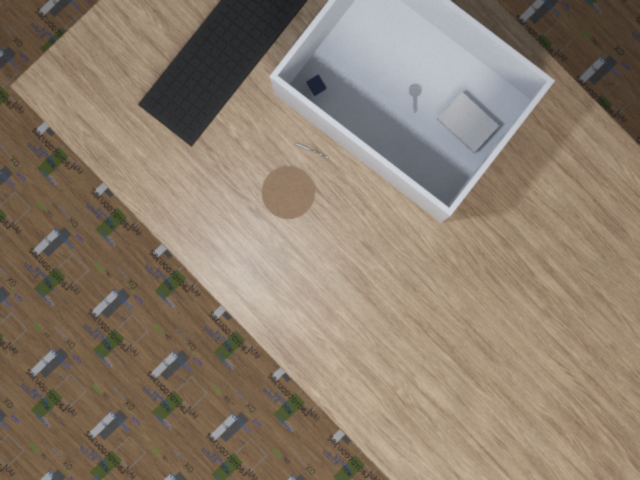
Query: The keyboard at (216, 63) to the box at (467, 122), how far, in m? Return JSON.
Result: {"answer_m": 0.49}
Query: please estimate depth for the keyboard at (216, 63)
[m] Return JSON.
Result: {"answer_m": 2.64}
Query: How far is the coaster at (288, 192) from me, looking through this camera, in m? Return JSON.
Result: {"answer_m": 2.64}
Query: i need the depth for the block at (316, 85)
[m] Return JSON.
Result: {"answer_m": 2.62}
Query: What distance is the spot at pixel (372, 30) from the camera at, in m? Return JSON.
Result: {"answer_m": 2.65}
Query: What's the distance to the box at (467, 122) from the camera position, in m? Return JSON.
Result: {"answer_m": 2.62}
